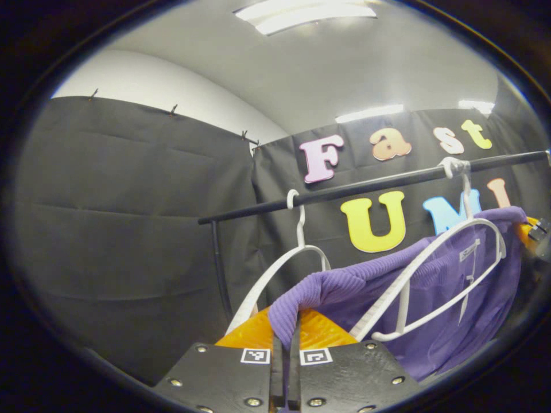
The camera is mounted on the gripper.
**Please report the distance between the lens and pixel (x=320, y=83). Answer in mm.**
1739 mm

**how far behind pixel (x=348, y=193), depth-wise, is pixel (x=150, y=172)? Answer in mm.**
512 mm

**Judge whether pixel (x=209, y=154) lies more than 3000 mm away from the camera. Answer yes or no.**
no

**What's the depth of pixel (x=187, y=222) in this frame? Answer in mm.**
818 mm

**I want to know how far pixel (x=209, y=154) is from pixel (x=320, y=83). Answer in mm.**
1799 mm

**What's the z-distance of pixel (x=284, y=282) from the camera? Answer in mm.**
894 mm

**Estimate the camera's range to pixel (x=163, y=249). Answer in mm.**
682 mm

